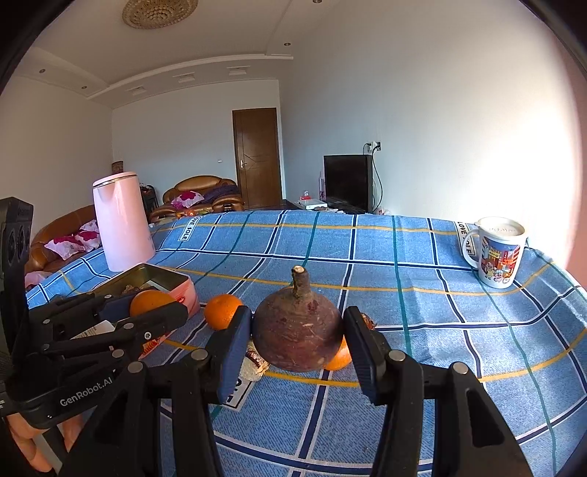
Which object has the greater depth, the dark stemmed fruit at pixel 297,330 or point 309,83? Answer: Point 309,83.
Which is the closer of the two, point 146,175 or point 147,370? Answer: Point 147,370.
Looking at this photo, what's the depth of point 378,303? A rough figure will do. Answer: 27 centimetres.
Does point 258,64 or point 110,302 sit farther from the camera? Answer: Point 258,64.
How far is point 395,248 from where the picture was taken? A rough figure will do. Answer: 37 centimetres.
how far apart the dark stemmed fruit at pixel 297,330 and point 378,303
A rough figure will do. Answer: 20 centimetres.
